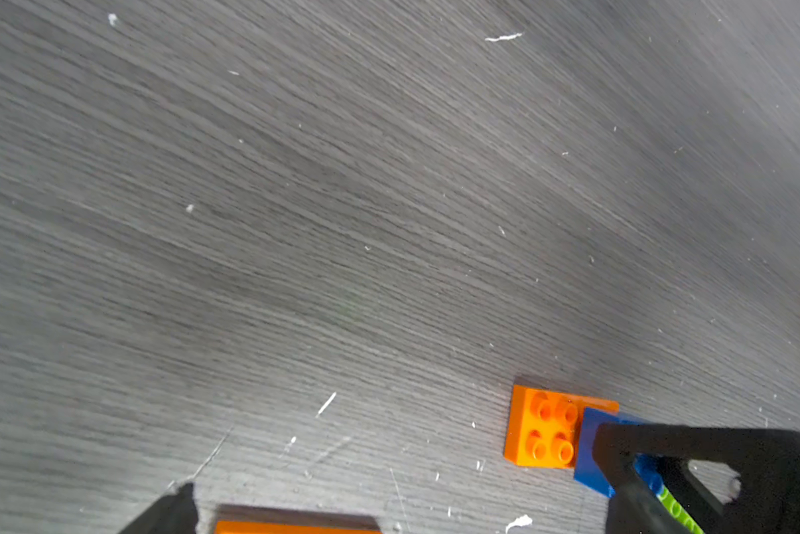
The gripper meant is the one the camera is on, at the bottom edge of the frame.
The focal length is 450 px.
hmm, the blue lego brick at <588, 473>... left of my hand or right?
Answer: right
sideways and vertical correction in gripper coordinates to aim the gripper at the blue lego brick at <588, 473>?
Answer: 8.8 centimetres to the right / 7.7 centimetres down
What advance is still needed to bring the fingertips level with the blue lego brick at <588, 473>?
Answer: 7.7 centimetres
